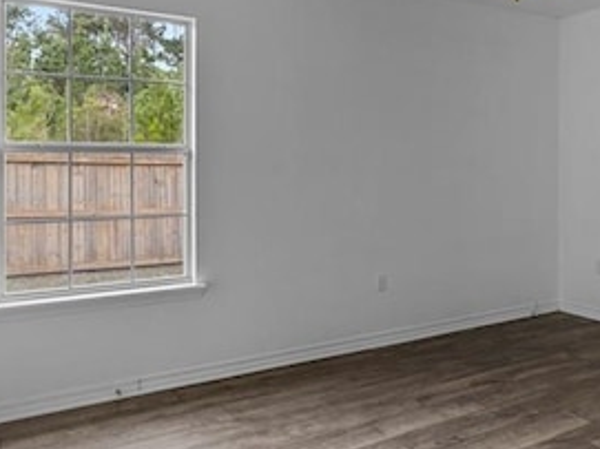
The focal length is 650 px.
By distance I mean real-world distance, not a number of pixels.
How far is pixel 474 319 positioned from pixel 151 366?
7.94 ft

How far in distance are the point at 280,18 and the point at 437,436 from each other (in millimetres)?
2669

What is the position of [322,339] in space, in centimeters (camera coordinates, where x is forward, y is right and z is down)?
(448, 18, 76)

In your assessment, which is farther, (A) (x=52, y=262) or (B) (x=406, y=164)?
(B) (x=406, y=164)

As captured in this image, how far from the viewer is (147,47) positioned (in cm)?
392

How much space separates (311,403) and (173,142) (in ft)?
5.56

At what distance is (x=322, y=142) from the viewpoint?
4.37 m

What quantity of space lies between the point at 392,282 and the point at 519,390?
1.33 meters

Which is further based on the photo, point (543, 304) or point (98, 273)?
point (543, 304)

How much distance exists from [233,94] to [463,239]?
211 centimetres

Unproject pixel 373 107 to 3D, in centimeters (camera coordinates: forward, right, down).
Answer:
(453, 53, -83)

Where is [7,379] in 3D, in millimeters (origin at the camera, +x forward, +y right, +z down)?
(3699, -1396, 747)

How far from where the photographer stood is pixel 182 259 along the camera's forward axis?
13.5ft

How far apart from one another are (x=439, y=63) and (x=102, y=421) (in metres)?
3.17

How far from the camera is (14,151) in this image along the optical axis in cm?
368

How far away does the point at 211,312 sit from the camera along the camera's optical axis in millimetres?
4122

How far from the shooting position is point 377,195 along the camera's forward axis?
4604mm

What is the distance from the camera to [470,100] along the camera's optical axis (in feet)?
16.0

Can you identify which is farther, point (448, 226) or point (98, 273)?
point (448, 226)

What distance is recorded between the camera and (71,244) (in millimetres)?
3852

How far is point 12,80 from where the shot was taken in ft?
12.1
